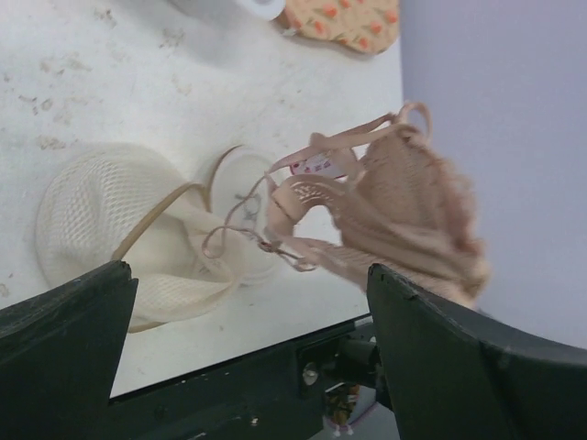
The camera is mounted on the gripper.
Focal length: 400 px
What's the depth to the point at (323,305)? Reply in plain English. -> The distance from the camera to the point at (323,305) is 58.0cm.
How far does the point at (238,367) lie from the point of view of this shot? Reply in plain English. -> From the lens, the point at (238,367) is about 45.2cm away.
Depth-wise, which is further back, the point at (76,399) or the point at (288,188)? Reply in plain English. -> As for the point at (76,399) and the point at (288,188), the farther away is the point at (288,188).
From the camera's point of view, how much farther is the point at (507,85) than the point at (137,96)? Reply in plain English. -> The point at (507,85) sits deeper in the scene than the point at (137,96), by 34.3cm.
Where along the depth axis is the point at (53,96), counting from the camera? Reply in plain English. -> The distance from the camera to the point at (53,96) comes out to 31.8cm.
